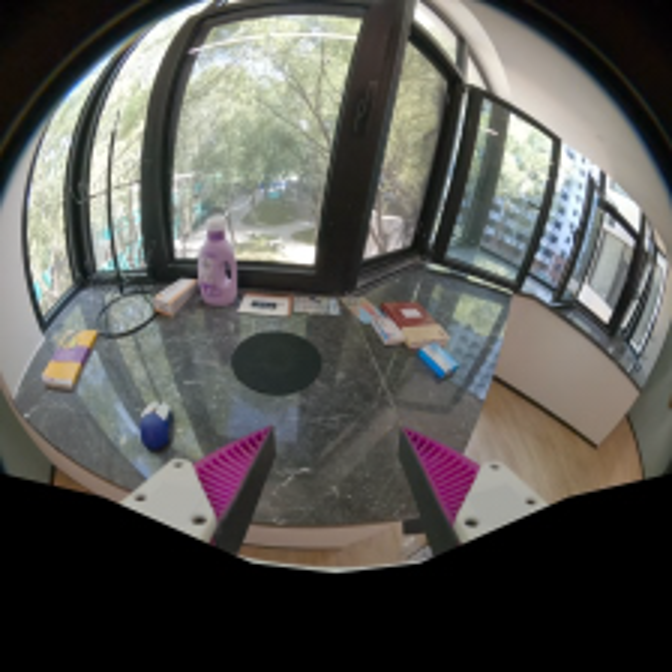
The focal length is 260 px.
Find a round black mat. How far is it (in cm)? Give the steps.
Position in the image: (274, 364)
Opposite edges: (232, 363), (319, 363)
Span in pixels = 319 - 232 = 87 px
Real span ~ 21.2 cm
Distance = focal length * real span / span in pixels = 260 * 21.2 / 87 = 63.4 cm
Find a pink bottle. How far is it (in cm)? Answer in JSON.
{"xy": [217, 265], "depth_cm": 68.6}
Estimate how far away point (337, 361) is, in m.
0.657
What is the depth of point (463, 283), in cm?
129.3
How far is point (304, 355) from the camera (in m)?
0.653
